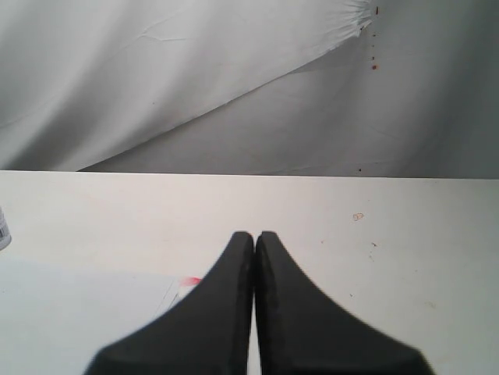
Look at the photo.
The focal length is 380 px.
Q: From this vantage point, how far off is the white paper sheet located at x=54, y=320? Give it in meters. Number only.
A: 0.401
